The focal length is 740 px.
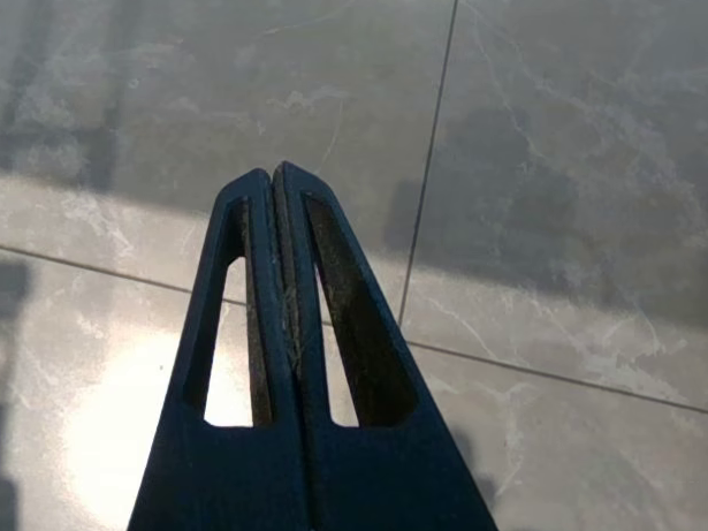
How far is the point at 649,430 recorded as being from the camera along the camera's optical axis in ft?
2.290

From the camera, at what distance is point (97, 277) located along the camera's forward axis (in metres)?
0.668

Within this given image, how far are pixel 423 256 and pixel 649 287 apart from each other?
20.4 cm

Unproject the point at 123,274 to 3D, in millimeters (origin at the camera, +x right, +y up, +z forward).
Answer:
(-219, -11, 672)

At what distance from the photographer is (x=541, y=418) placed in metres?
0.687

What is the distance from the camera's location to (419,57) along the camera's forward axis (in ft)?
2.507

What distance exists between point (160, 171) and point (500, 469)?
0.410m

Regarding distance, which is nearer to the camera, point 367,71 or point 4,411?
point 4,411

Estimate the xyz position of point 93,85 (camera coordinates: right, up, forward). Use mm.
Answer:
(-267, 183, 712)

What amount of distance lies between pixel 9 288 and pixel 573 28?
62.3 cm

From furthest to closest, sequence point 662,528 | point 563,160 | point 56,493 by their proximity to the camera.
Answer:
1. point 563,160
2. point 662,528
3. point 56,493

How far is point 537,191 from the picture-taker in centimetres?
73.9

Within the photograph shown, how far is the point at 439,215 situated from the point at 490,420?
0.624 feet

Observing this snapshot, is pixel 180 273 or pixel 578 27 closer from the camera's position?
pixel 180 273

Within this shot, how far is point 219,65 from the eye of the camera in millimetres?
736

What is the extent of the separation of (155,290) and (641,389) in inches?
17.34

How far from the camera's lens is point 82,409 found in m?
0.638

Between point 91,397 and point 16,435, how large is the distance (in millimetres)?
74

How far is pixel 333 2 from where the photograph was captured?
76.9 cm

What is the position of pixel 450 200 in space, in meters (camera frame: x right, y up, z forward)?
(0.087, 0.061, 0.727)

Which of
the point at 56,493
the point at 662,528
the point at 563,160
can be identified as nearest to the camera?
the point at 56,493

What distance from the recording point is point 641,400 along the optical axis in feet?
2.309
